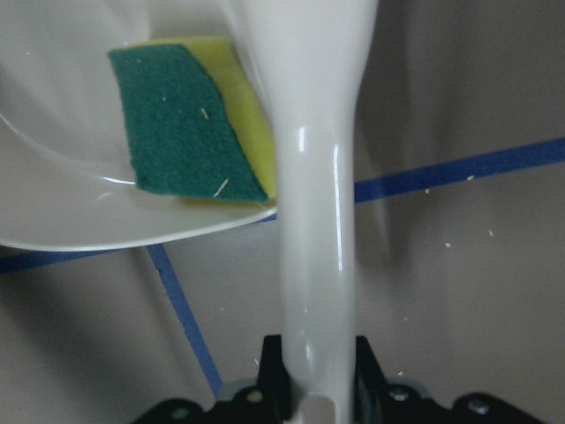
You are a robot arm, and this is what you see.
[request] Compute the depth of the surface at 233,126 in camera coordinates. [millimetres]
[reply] Approx. 152 millimetres
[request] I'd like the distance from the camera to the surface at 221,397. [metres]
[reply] Approx. 0.115 metres
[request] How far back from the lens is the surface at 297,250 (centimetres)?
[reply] Approx. 12.1 centimetres
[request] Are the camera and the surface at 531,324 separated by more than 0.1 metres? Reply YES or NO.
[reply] YES
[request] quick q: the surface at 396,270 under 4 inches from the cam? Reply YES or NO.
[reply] NO
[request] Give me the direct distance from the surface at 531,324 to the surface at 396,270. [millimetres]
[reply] Approx. 70 millimetres
